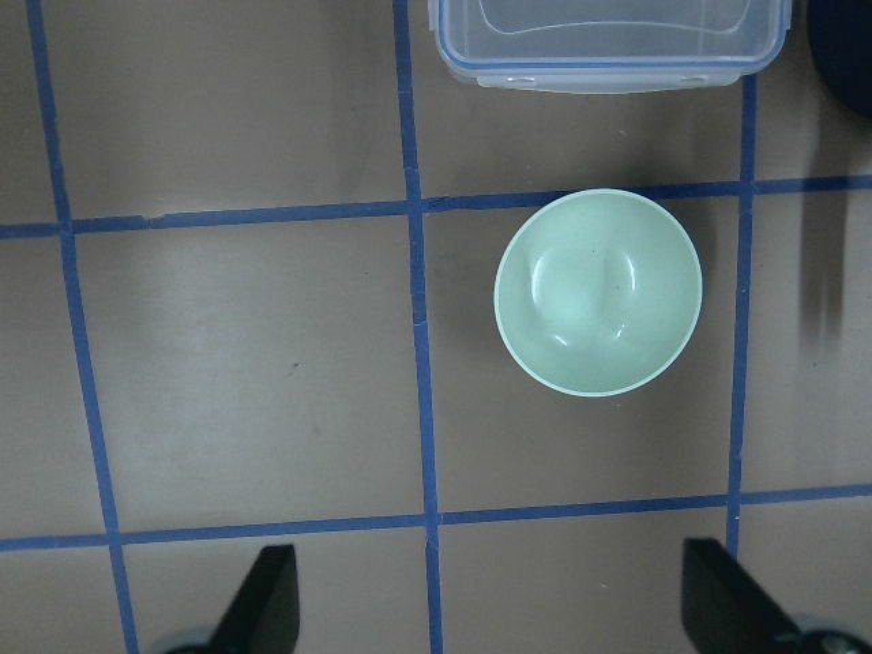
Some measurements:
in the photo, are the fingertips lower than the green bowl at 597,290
Yes.
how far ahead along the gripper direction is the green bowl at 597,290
Approx. 30.6 cm.
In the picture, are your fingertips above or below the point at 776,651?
Above.
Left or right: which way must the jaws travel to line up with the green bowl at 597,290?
Right.
